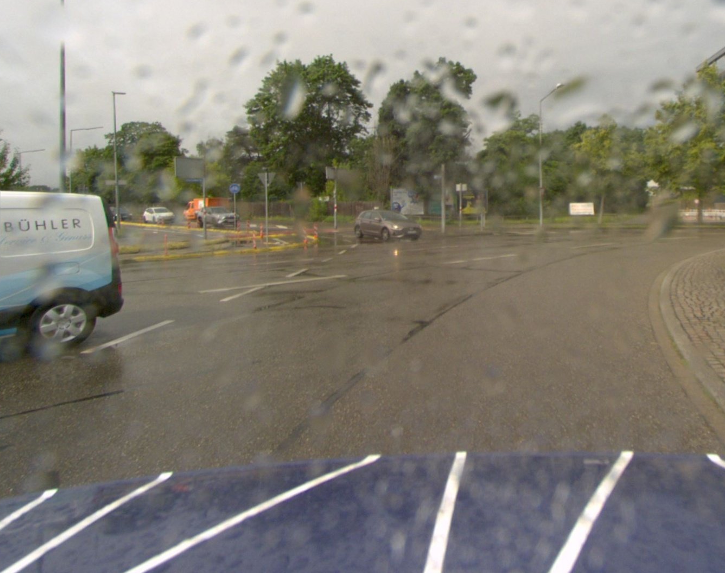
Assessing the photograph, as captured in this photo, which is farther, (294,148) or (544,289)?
(294,148)

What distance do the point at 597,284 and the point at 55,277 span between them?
28.1 feet

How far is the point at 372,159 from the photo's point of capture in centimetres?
4872

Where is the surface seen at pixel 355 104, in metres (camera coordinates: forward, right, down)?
(64.88, -0.71, -24.40)

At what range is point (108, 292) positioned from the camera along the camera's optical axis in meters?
6.71

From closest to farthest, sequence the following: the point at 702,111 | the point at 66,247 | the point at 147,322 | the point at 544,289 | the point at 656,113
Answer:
the point at 66,247
the point at 147,322
the point at 544,289
the point at 702,111
the point at 656,113

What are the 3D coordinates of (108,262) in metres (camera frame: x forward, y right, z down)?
(6.67, -2.92, -0.34)

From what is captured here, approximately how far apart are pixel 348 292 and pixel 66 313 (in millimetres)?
4676

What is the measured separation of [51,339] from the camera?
638 centimetres

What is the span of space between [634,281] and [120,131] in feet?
293

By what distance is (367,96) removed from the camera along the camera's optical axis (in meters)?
63.0

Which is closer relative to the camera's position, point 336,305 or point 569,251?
point 336,305

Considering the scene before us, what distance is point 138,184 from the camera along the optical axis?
7532cm

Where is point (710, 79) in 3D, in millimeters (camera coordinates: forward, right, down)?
(32240, 27274, -15852)

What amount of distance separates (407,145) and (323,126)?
1979 cm

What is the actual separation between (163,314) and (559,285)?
7.05 meters

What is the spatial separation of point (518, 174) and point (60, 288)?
174 ft

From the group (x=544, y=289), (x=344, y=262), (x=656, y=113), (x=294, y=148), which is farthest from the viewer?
(x=294, y=148)

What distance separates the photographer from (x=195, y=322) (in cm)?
814

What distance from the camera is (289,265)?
48.8 feet

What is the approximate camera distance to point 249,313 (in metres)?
8.46

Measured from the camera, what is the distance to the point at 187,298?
10384 millimetres

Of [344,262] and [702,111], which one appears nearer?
[344,262]
